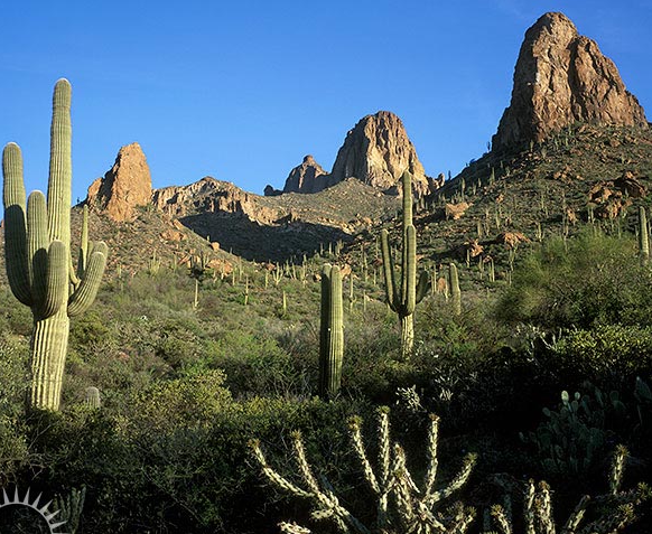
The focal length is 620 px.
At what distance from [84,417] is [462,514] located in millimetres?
6734

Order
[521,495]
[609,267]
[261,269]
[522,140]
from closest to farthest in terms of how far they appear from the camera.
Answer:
[521,495] < [609,267] < [261,269] < [522,140]

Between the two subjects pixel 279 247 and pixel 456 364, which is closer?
pixel 456 364

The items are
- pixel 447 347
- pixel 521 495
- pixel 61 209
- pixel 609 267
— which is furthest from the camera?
pixel 609 267

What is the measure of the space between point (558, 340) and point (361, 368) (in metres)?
4.11

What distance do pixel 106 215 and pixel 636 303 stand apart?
3947 cm

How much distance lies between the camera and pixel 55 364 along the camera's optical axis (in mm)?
9531

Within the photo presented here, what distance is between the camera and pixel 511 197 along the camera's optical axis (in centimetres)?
4224

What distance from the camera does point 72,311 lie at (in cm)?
990

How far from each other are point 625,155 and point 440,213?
1394 centimetres

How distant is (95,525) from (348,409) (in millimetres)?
3674

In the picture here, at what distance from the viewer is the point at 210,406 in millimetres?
9107

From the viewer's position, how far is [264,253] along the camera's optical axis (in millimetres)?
58210

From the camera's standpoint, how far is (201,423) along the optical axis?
8445 millimetres

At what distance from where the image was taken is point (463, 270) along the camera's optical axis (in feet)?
108

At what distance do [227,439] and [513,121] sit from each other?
2181 inches

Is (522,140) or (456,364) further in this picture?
(522,140)

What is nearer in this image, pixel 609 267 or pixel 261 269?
pixel 609 267

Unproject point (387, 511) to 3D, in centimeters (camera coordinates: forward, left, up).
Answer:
(416, -40, -162)

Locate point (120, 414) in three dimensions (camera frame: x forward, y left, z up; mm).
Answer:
(9203, 3012, -2164)

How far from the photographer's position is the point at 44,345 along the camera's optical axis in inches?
372

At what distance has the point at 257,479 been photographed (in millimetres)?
7012

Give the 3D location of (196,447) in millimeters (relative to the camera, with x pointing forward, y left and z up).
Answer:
(7384, 1521, -2118)
